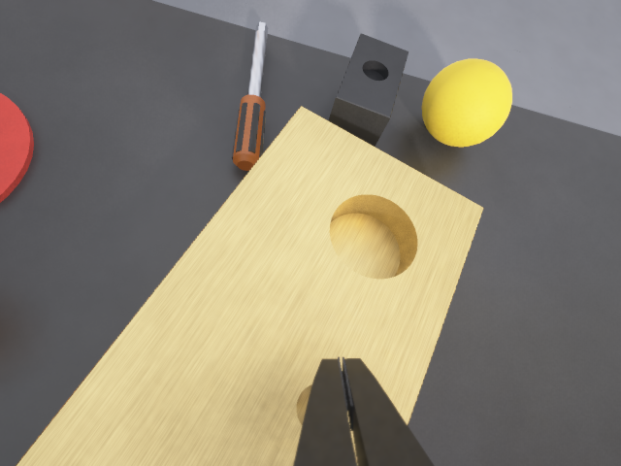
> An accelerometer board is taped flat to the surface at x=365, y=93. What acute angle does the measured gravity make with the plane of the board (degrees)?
90
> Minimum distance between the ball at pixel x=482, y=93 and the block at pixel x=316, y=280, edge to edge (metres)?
0.05
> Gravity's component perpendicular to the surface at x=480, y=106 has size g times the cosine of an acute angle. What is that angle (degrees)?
49
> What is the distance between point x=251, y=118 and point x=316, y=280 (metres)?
0.12
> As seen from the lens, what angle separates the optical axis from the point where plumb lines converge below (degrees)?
26
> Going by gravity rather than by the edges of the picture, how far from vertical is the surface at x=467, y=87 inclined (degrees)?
52
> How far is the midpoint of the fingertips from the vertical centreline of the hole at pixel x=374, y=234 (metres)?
0.07
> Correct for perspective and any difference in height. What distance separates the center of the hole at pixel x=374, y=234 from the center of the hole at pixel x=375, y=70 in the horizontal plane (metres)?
0.11
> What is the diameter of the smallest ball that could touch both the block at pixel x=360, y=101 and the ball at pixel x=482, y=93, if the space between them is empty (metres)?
0.02
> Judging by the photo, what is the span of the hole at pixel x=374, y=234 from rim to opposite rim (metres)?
0.05
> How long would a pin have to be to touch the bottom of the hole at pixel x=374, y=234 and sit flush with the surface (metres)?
0.02
